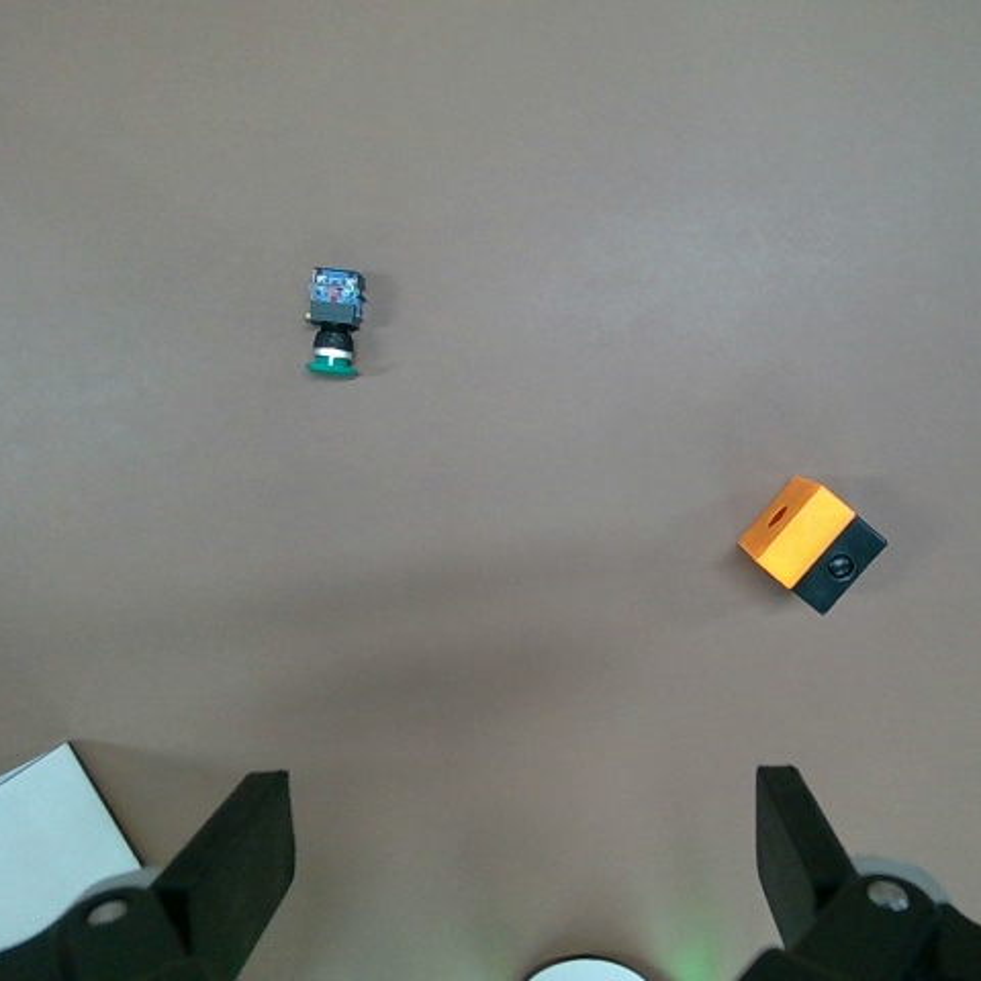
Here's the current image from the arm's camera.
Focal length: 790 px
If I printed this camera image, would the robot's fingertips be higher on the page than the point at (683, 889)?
Yes.

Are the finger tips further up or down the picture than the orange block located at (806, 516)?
Down.

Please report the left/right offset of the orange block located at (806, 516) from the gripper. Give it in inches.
Right: 7.0 in.

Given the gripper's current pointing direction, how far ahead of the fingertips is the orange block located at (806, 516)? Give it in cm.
39.8 cm.

